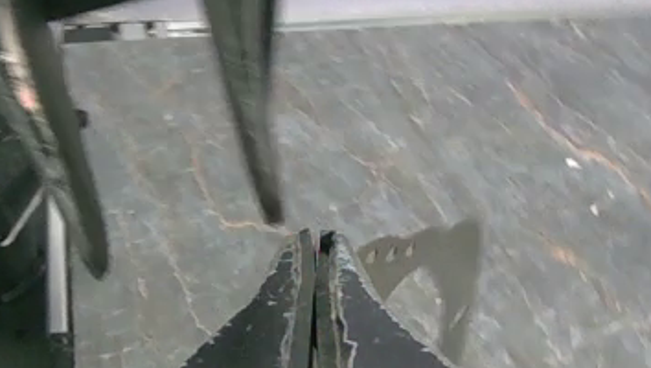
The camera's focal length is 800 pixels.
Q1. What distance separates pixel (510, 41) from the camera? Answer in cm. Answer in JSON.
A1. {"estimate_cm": 73}

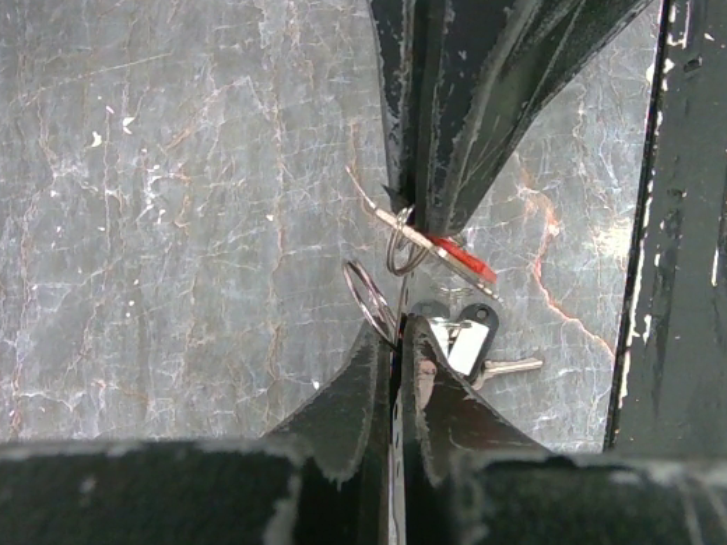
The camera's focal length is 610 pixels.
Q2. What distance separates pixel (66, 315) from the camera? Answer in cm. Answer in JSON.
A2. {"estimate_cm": 40}

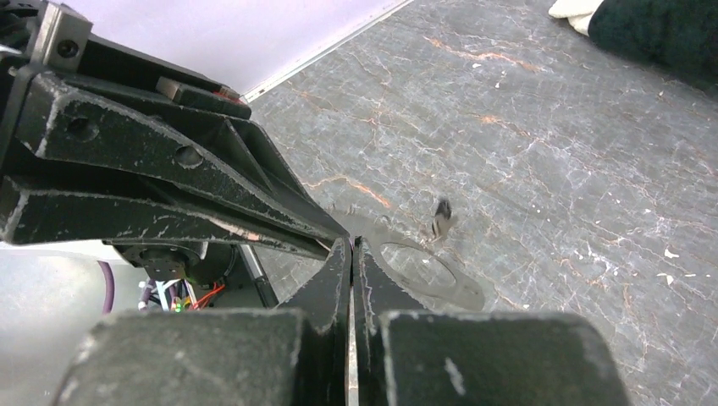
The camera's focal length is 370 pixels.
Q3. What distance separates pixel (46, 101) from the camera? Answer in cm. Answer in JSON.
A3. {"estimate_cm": 10}

